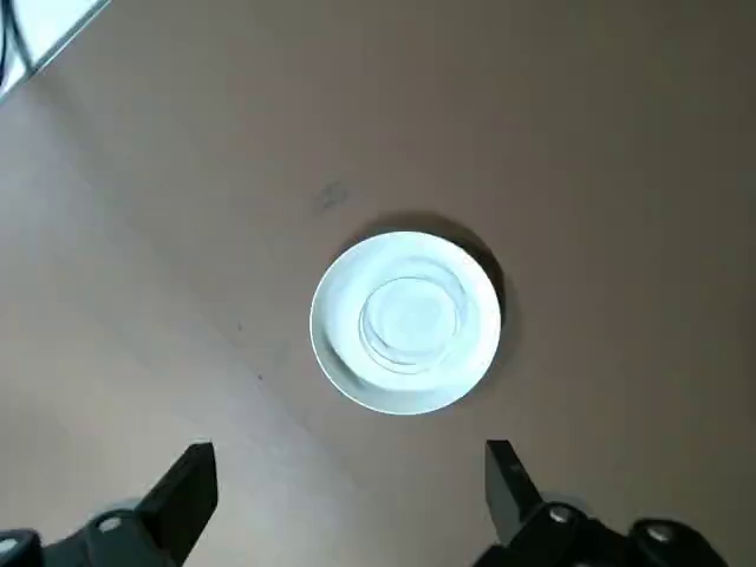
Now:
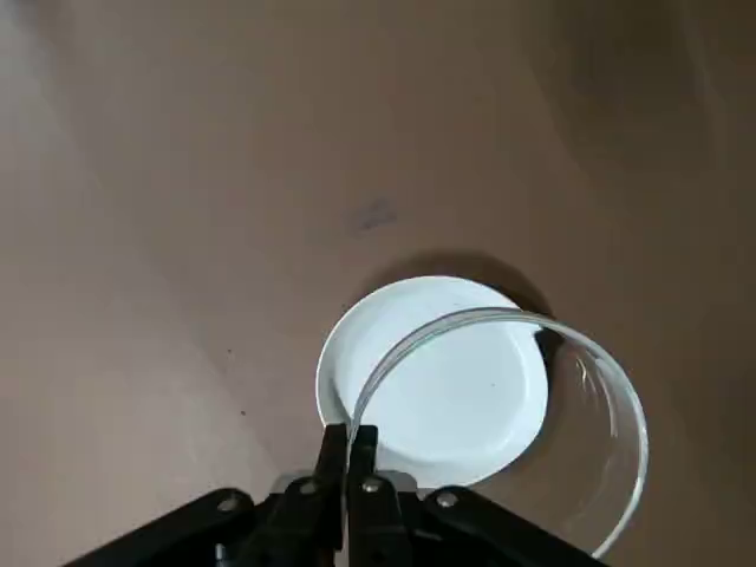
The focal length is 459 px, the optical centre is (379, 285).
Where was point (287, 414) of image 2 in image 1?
[294, 368]
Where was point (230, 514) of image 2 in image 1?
on the gripper
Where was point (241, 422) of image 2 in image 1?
[259, 382]
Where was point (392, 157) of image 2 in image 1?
[339, 145]
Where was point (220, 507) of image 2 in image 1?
on the gripper
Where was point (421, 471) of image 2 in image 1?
[411, 398]
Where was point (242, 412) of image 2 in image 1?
[258, 374]
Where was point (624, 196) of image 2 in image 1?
[528, 142]
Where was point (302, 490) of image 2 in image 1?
on the gripper
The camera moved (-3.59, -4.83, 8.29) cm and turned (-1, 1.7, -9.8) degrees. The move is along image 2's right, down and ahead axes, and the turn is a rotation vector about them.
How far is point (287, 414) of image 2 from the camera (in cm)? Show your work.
Same point in image 1: (294, 368)
Lens distortion: small
Without the rotation = (294, 368) rotated by (1, -1.7, 9.8) degrees = (268, 343)
Shift in y = 343 − 414 = -71 px
Pixels from centre = 343 − 285 = 58 px
Depth = (focal length × move down − pixels from centre × move ahead) ÷ shift = (459 × (-4.83) − 58 × 8.29) ÷ (-71) = (-2216.97 − 480.82) ÷ (-71) = -2697.79 ÷ (-71) = 38.0 cm
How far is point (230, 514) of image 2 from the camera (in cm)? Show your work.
Same point in image 1: it moves with the camera, so can't triangulate
Depth by eye ≈ 9.9 cm
